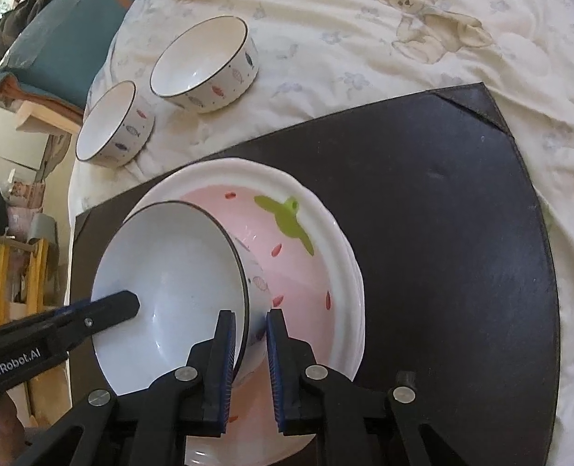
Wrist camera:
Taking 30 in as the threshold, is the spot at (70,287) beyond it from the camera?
No
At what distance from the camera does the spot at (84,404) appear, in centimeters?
Around 5.2 cm.
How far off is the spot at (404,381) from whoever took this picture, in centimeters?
14.2 cm from the camera.
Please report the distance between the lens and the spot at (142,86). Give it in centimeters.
Estimated at 33.8 cm.
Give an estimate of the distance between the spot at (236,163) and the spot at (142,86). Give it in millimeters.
Roughly 296 mm.
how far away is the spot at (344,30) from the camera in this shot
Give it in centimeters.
22.5 cm, roughly.
